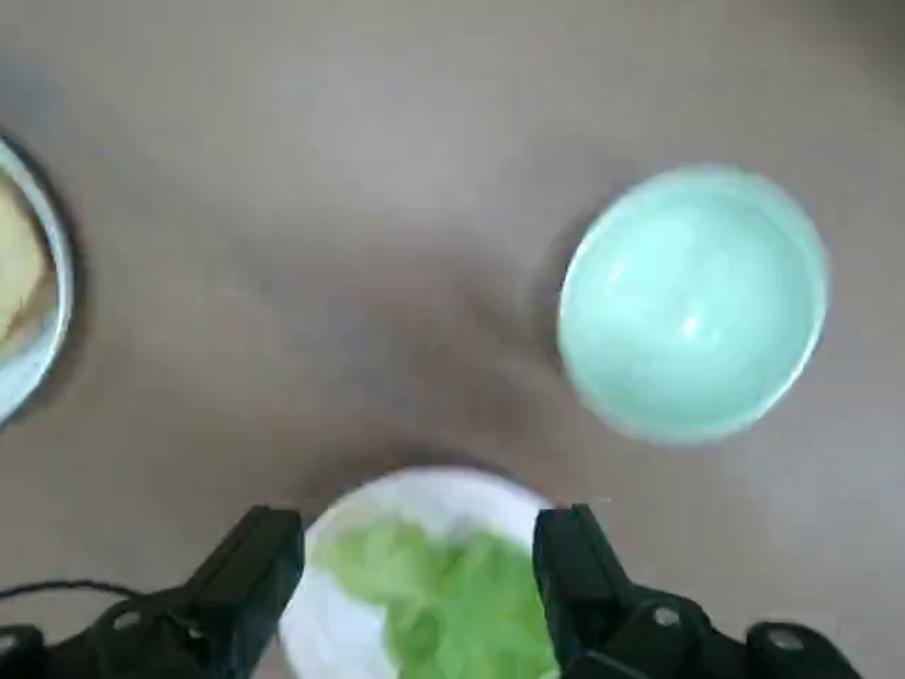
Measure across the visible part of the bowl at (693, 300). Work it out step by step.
Physical span ≈ 12.9 cm
Opposite edges: (579, 248), (806, 361)
Apparent span = √((806 − 579)² + (361 − 248)²) = 254 px
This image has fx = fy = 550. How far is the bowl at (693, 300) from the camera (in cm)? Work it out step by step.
Distance from the camera = focal length × physical span / apparent span = 550 × 12.9 / 254 = 27.9 cm
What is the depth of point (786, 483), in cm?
32.5
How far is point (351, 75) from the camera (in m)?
0.276
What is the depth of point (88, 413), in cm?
31.0
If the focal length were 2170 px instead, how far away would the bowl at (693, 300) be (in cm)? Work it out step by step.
Distance from the camera = focal length × physical span / apparent span = 2170 × 12.9 / 254 = 110.2 cm
